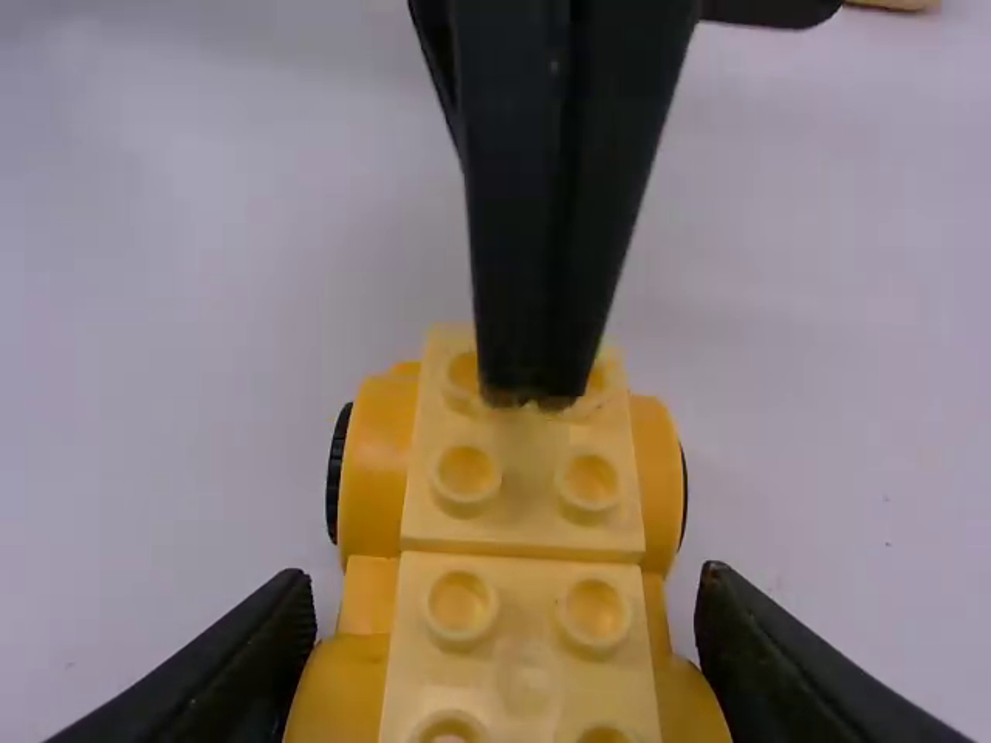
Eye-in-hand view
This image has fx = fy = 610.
<question>the taxi at 524,533 relative to the jaws, all three axes please</question>
<answer>right: 0.3 cm, up: 2.0 cm and back: 0.8 cm</answer>
<question>the top studs at 466,475 less than 4 cm from the end effector fingertips
1) No
2) Yes</question>
<answer>2</answer>
